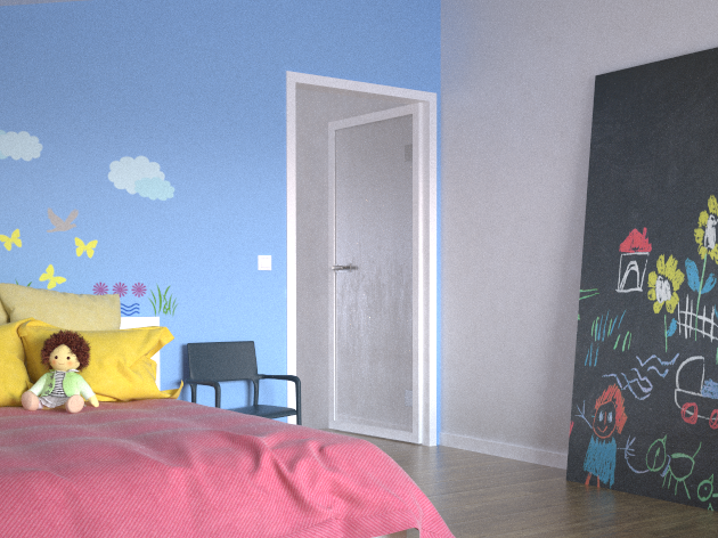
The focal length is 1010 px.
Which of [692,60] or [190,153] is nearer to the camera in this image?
[692,60]

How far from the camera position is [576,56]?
5211mm

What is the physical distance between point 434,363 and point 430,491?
151 cm

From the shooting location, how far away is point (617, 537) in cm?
373

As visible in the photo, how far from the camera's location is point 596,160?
498 centimetres

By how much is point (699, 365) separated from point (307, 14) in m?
2.85

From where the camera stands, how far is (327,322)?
7186mm

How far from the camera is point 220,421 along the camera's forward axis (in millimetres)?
3621

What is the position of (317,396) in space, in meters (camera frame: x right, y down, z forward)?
(-0.30, 0.92, 7.29)

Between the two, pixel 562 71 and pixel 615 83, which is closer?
pixel 615 83

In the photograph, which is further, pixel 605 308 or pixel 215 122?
pixel 215 122

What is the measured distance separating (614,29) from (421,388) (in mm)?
2375

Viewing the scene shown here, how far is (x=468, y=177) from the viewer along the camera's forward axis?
5910mm

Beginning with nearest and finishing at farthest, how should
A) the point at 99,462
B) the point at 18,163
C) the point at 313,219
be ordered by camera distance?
1. the point at 99,462
2. the point at 18,163
3. the point at 313,219

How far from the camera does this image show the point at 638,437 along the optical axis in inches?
179

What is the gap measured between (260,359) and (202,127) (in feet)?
4.11

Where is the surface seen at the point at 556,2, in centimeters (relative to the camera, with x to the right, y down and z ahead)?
(104, -140, 534)

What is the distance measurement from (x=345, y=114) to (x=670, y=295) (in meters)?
3.16

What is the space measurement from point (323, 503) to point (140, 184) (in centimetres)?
250

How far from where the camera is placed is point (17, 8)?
477cm

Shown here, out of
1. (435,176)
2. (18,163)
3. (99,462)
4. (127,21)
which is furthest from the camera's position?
(435,176)

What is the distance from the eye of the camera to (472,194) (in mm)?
5885

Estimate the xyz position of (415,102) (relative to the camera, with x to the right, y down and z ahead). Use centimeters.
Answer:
(34, -100, 611)
